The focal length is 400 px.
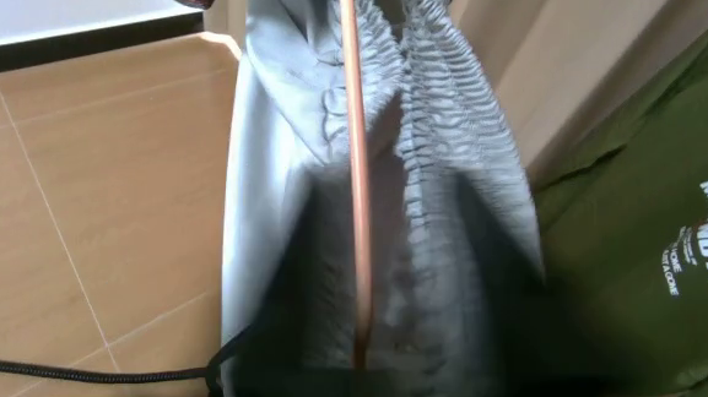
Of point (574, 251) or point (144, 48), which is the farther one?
point (144, 48)

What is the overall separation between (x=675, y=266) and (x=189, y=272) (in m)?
1.07

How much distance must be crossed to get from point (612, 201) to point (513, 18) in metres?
0.37

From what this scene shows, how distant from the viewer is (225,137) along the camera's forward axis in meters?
1.43

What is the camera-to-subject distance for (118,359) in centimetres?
95.3

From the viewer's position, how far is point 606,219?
0.55 meters

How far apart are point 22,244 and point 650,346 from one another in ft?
4.54

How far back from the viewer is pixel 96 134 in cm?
134.5

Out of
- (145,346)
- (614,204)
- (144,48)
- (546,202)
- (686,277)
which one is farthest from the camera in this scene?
(144,48)

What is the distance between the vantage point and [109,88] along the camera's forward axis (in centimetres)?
147.5

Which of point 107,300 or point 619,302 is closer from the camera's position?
point 619,302

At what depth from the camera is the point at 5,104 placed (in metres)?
1.34

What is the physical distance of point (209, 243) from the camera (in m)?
1.18

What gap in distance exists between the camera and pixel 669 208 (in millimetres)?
459

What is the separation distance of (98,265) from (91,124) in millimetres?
558

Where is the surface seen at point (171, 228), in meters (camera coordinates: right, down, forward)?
(-0.543, 0.090, 1.191)

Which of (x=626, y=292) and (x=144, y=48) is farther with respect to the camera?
(x=144, y=48)

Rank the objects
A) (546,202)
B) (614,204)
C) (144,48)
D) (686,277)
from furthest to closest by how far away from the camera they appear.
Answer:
(144,48), (546,202), (614,204), (686,277)

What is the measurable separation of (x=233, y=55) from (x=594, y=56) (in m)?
1.51

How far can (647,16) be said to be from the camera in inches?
17.81

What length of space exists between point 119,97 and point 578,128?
1.50 metres

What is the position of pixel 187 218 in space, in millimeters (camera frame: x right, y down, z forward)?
(-508, 62, 1220)

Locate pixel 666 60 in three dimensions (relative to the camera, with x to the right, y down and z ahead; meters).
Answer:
(0.416, -0.184, 0.514)
